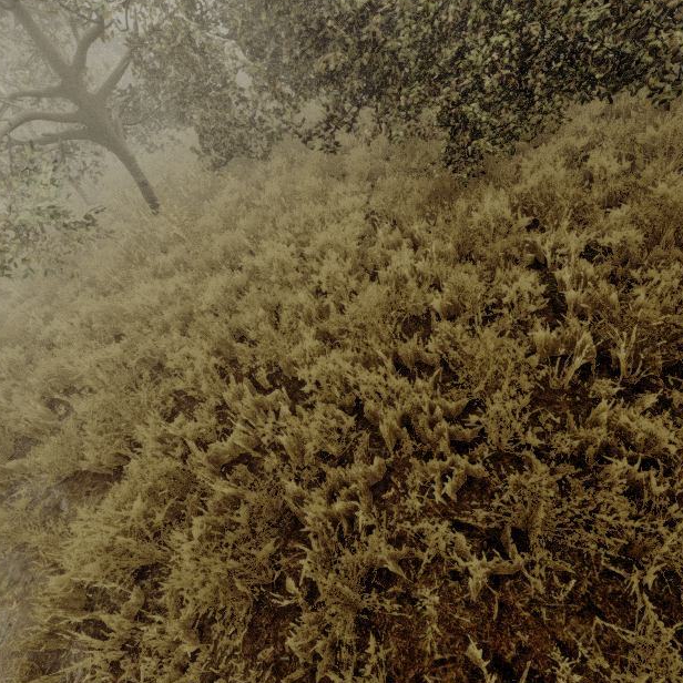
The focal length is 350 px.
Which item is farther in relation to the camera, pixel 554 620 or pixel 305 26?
pixel 305 26

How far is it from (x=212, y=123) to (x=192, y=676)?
8796 millimetres

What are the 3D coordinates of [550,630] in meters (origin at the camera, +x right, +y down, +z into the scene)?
(1.14, 1.57, 1.94)

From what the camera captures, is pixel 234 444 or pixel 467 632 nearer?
pixel 467 632

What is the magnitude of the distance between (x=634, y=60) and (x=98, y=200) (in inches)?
511

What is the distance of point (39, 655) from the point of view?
2.66 m

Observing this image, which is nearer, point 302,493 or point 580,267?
point 302,493

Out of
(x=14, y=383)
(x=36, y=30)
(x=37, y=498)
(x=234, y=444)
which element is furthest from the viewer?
(x=36, y=30)

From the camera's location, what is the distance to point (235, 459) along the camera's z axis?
131 inches

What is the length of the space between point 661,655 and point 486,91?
4.52 metres

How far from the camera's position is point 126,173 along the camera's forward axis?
1258 cm

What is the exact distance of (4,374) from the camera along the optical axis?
5066 mm

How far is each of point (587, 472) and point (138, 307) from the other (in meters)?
5.35

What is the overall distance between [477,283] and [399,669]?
2955 mm

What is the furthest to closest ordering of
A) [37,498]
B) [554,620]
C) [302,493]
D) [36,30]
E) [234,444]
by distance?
[36,30]
[37,498]
[234,444]
[302,493]
[554,620]

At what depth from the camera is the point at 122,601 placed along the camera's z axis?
2749mm

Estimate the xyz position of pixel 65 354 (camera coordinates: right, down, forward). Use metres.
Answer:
(-3.67, 0.17, 4.76)

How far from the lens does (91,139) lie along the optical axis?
23.6 feet

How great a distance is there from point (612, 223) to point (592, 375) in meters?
1.83

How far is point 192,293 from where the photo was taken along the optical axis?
4.88 meters

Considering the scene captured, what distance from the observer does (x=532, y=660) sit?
1881mm

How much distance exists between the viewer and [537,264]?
3.89 m

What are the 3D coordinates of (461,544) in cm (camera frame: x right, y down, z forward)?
(74, 125, 218)
